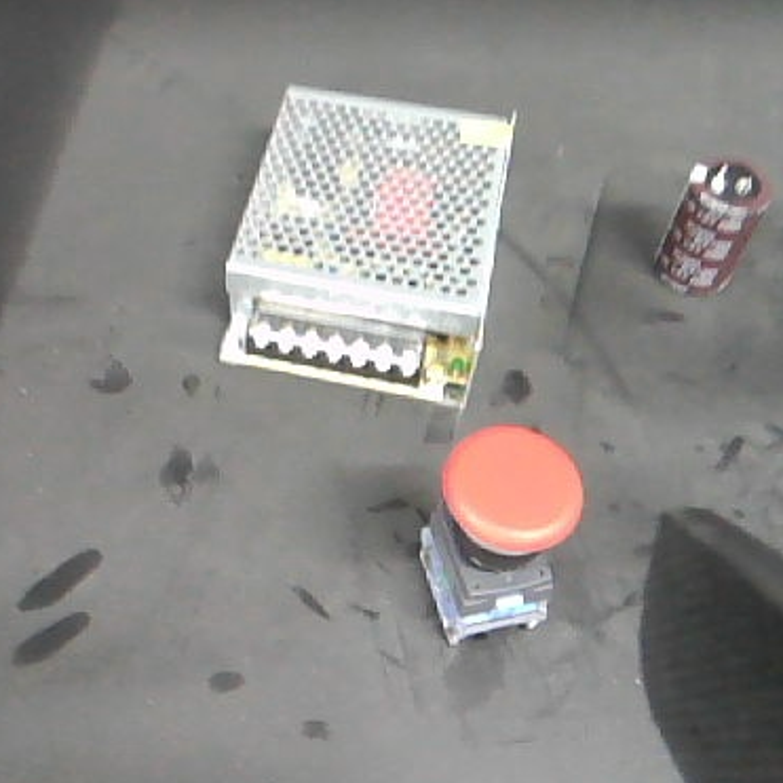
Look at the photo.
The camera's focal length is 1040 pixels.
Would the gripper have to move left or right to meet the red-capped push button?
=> right
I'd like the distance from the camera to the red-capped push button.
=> 293 mm
